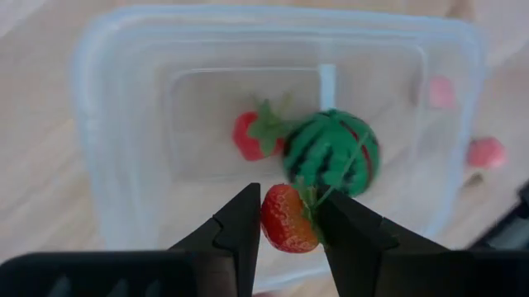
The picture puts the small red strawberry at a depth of 94mm.
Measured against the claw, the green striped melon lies right.
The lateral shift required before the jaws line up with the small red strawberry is 3mm to the left.
